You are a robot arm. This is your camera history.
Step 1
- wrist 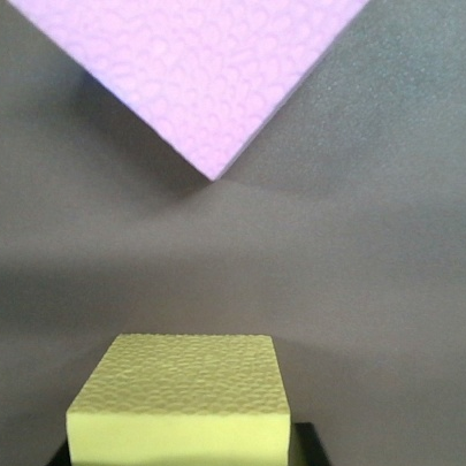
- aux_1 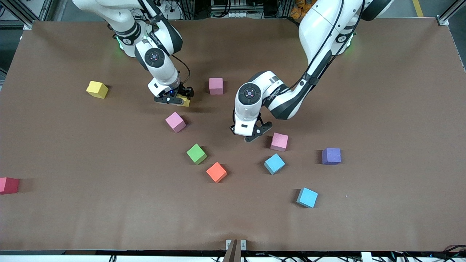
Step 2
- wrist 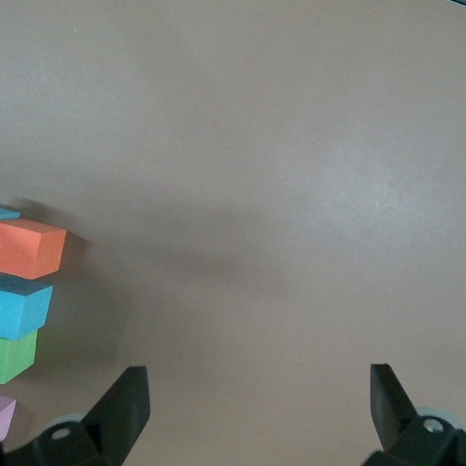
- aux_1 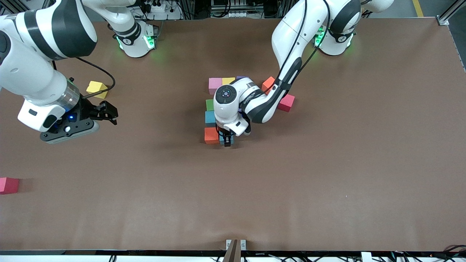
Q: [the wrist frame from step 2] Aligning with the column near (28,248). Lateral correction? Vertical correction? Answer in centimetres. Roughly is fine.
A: 30 cm to the left, then 1 cm up
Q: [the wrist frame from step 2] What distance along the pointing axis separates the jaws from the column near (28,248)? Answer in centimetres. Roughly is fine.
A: 29 cm
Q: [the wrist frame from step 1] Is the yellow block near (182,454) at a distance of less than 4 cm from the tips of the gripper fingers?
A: no
